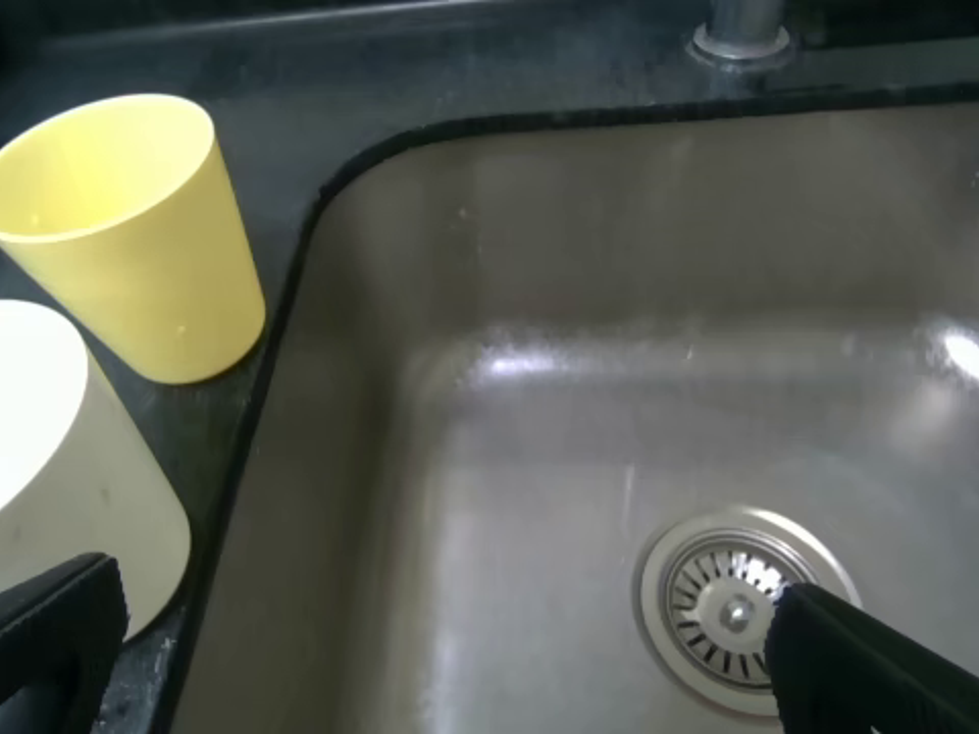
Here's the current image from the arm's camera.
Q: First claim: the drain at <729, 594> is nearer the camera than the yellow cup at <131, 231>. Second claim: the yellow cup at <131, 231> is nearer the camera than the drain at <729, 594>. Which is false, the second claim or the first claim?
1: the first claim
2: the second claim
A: 1: the first claim
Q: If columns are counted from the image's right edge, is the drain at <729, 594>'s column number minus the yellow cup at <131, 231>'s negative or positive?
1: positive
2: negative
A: 2: negative
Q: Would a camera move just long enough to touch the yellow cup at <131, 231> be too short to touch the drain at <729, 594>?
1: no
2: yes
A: 2: yes
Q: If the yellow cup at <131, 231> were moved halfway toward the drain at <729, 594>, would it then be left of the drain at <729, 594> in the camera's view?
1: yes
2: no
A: 1: yes
